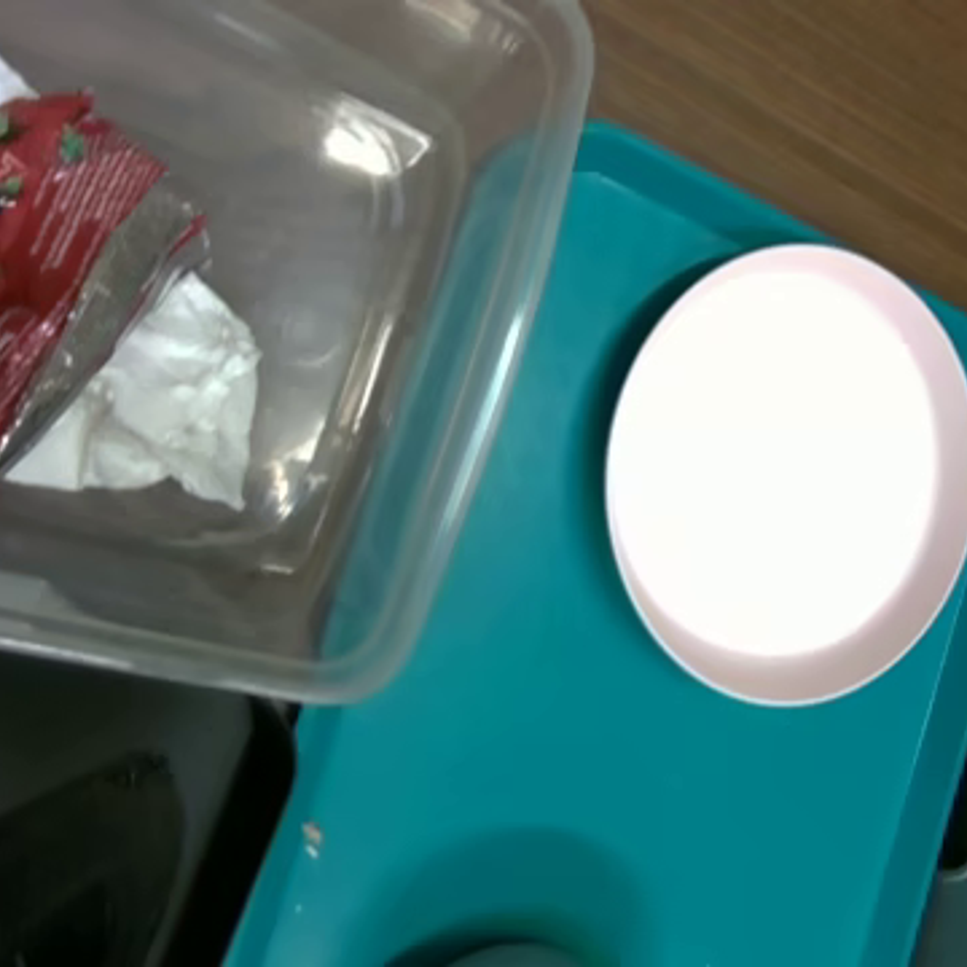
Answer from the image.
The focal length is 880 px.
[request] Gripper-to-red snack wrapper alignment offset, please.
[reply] Left 13.3 cm, up 3.3 cm
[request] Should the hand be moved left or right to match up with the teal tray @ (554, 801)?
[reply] Left
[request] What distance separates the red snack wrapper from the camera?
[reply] 21.2 cm
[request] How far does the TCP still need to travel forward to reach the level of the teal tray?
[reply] 18.3 cm
